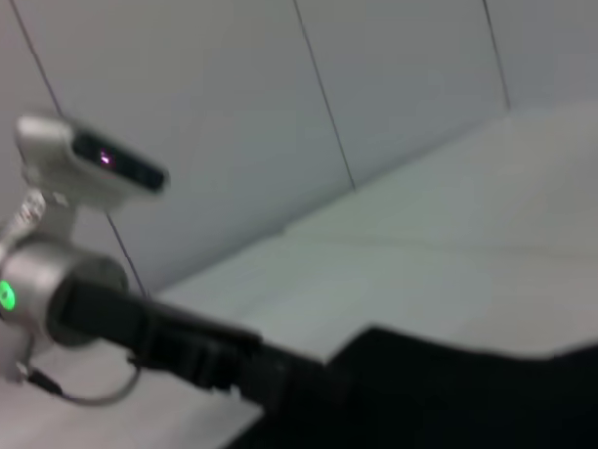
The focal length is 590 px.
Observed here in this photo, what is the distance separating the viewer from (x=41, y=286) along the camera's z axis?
371 mm

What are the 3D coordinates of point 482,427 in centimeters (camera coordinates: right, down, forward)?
(10.1, 11.2, 32.6)

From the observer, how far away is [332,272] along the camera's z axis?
0.651 m

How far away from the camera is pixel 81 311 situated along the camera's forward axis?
36.9 centimetres

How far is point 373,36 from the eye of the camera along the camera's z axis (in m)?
1.004

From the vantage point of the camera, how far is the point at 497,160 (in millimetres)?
857

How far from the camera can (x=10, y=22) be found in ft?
2.382

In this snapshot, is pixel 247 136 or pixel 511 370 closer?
pixel 511 370

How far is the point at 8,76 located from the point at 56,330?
47.5 centimetres

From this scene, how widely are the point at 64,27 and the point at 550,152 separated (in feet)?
2.164

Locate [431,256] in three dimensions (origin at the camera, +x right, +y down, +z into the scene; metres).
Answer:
(0.134, 0.033, 0.597)

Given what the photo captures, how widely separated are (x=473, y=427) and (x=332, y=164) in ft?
2.257

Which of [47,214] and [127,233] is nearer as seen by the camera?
[47,214]

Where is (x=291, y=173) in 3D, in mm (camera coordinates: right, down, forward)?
(-12, -81, 943)

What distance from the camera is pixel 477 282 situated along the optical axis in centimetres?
50.5

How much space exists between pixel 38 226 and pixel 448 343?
0.977 ft

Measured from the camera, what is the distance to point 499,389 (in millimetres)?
352

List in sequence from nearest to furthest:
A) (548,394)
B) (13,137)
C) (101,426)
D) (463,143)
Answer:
1. (548,394)
2. (101,426)
3. (13,137)
4. (463,143)

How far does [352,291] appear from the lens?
57.7cm

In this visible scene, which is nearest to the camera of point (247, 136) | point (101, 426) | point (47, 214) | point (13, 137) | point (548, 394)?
point (548, 394)

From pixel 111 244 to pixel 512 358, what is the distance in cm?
58.7

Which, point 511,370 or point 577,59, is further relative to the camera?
point 577,59

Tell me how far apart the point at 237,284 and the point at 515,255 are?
33.3 centimetres
